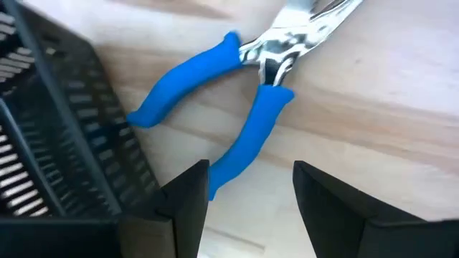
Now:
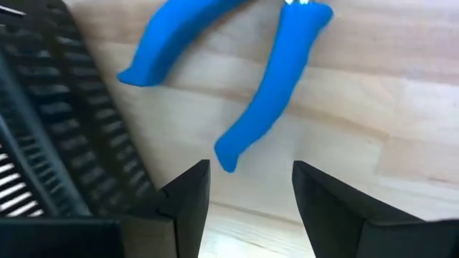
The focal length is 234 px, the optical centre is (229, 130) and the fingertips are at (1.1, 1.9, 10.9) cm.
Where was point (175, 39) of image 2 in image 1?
[177, 94]
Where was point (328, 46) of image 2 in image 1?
[293, 112]
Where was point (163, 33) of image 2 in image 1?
[169, 89]
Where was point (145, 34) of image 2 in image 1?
[155, 88]
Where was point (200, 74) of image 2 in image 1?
[192, 119]
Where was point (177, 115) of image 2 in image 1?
[173, 149]
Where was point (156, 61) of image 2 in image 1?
[160, 108]
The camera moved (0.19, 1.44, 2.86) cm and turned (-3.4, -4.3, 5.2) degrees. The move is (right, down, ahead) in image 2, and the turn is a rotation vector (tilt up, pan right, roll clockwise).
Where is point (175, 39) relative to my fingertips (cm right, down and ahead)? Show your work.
Same point in image 1: (177, 94)
Lens distortion: small
Without the rotation = (177, 94) rotated by (3.4, 4.3, -5.2) degrees = (191, 84)
Shift in y = 84 − 39 = 45 px
Pixels from centre = 84 − 130 = -46 px
Depth = (focal length × move down − pixels from centre × move ahead) / shift = (234 × 1.44 − (-46) × 2.86) / 45 = (336.96 − (-131.56)) / 45 = 468.52 / 45 = 10.4 cm
Right of the camera = (x − centre x) × depth / focal length = (175 − 229) × 10.4 / 234 = -2.4 cm
Down from the camera = (y − centre y) × depth / focal length = (39 − 130) × 10.4 / 234 = -4.0 cm
Offset = (right, down, depth) − fingertips = (-2.4, -4.0, 10.4) − (1.1, 1.9, 10.9) = (-3.5, -5.9, -0.5) cm
Would the fingertips close on that exact spot? no
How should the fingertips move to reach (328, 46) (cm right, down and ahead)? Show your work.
Same point in image 1: (293, 112)
Lens distortion: small
Without the rotation = (293, 112) rotated by (3.4, 4.3, -5.2) degrees = (310, 91)
Shift in y = 91 − 46 = 45 px
Pixels from centre = 91 − 130 = -39 px
Depth = (focal length × move down − pixels from centre × move ahead) / shift = (234 × 1.44 − (-39) × 2.86) / 45 = (336.96 − (-111.54)) / 45 = 448.5 / 45 = 10.0 cm
Right of the camera = (x − centre x) × depth / focal length = (328 − 229) × 10.0 / 234 = 4.2 cm
Down from the camera = (y − centre y) × depth / focal length = (46 − 130) × 10.0 / 234 = -3.6 cm
Offset = (right, down, depth) − fingertips = (4.2, -3.6, 10.0) − (1.1, 1.9, 10.9) = (3.1, -5.5, -0.9) cm
Would the fingertips close on that exact spot? no
